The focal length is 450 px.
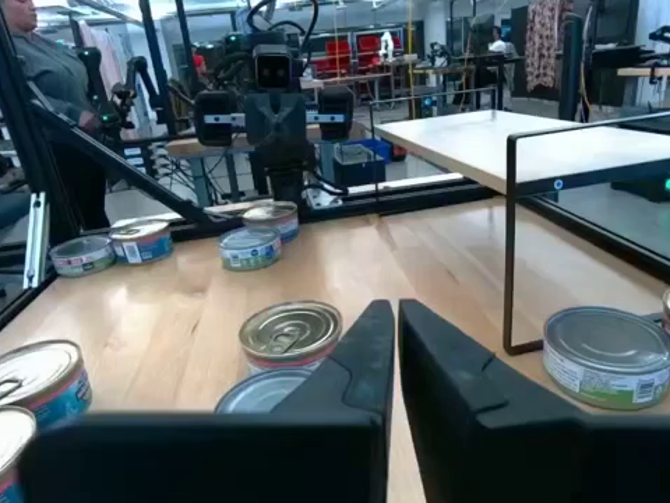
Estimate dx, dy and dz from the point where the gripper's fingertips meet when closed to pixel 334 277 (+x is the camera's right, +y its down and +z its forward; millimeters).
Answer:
(-15, 13, 449)

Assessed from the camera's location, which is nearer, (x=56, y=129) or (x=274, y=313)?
(x=274, y=313)

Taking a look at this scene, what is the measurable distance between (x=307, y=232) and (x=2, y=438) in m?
0.485

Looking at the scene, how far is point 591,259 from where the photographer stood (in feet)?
1.703

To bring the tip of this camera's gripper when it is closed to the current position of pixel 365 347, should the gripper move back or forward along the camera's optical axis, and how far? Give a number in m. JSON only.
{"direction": "back", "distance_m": 0.029}

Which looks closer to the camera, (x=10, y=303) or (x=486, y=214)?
(x=10, y=303)

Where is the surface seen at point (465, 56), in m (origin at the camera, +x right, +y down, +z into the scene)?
(1.086, -1.618, 3.756)

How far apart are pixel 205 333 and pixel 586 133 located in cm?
42.4

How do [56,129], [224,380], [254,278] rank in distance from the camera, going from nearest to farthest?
1. [224,380]
2. [254,278]
3. [56,129]

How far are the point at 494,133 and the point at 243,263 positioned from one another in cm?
35.3

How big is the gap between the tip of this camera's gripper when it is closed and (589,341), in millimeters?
284

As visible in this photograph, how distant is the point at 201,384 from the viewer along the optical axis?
15.52 inches

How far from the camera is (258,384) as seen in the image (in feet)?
1.065

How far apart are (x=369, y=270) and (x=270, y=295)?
12.5cm

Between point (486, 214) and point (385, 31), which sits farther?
point (385, 31)

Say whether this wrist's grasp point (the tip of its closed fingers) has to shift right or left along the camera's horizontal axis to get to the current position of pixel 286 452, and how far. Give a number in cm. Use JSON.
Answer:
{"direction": "left", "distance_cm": 1.8}

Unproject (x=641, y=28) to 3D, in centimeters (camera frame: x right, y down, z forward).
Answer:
(238.9, -173.6, 345.7)

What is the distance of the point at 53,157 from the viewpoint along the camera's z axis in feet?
2.267

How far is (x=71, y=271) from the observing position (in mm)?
656

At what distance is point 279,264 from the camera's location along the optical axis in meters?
0.615

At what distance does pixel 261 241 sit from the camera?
61.1 cm

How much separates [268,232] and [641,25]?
162.67 inches

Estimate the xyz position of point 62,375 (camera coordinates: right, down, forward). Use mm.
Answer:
(-206, 94, 351)

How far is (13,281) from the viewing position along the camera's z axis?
2.350 ft

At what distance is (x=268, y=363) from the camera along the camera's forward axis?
346 millimetres

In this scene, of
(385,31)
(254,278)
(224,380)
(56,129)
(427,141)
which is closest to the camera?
(224,380)

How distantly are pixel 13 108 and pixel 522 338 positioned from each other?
28.19 inches
